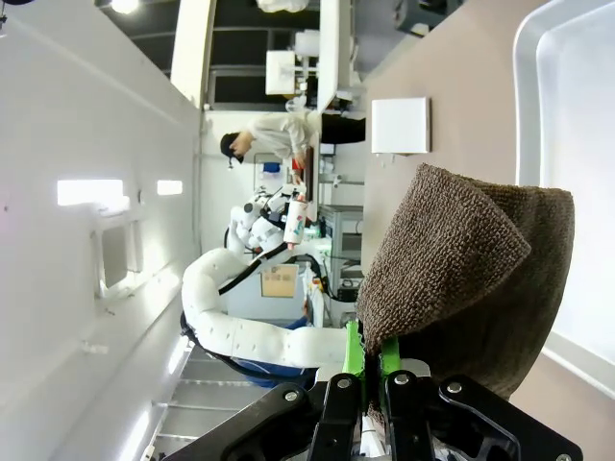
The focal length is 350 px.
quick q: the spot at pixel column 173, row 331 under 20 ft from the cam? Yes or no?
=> Yes
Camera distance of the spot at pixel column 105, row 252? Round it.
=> 9 ft
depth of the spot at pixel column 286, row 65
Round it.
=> 14 ft
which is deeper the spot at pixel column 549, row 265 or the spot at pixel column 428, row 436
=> The spot at pixel column 549, row 265
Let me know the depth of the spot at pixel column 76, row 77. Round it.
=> 6 ft
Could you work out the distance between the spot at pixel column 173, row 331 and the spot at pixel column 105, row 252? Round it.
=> 7 ft
